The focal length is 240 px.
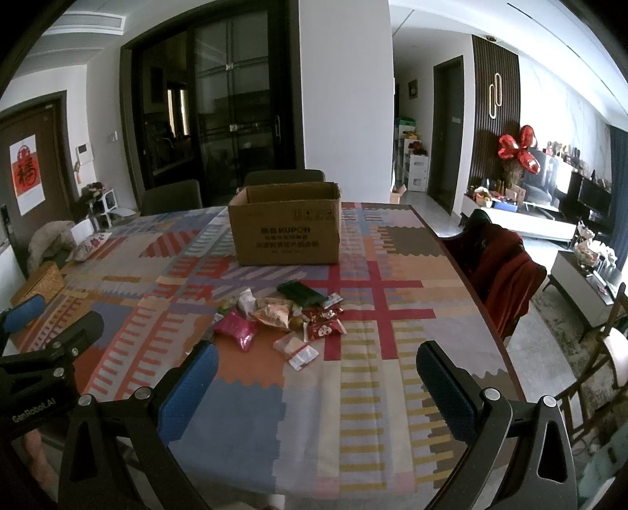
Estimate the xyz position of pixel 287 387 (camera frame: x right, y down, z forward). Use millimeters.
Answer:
(-41, 159, 299)

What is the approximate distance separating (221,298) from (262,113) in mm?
1512

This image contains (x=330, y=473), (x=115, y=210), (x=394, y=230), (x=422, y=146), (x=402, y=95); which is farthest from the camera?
(x=402, y=95)

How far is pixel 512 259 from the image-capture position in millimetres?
448

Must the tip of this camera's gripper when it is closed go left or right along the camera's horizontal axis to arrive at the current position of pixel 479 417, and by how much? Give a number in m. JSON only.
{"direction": "right", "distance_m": 0.050}

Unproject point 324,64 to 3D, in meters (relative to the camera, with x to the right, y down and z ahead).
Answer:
(0.042, -1.291, 1.114)

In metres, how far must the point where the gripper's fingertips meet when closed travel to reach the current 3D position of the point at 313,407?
0.200

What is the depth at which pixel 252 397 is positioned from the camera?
0.284m

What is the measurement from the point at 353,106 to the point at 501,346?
1.523 meters

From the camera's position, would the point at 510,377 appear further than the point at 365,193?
No

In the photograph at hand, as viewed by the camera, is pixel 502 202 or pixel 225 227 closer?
pixel 225 227

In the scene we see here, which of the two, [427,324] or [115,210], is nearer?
[427,324]

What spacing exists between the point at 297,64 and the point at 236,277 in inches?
56.92

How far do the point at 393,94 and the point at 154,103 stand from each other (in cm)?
199.2

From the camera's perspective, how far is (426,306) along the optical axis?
41.4 cm

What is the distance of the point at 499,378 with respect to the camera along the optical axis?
0.267m

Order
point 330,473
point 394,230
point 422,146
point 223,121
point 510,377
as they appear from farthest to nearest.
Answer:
point 422,146 → point 223,121 → point 394,230 → point 510,377 → point 330,473

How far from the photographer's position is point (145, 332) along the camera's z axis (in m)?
0.369

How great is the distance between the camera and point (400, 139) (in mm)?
3372

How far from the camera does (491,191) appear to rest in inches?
78.08

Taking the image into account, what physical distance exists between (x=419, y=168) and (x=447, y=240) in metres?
3.167

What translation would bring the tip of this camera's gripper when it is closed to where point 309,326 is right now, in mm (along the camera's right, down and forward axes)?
(-14, 51, 241)

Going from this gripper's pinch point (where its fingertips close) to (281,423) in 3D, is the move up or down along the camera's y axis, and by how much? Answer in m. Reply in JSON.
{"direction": "down", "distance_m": 0.153}

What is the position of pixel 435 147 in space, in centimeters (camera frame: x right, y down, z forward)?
(173.8, -181.0, 292.6)

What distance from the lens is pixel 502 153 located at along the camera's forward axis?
178.9 centimetres

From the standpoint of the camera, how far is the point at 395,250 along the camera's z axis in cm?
58.6

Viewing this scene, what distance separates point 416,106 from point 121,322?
14.730ft
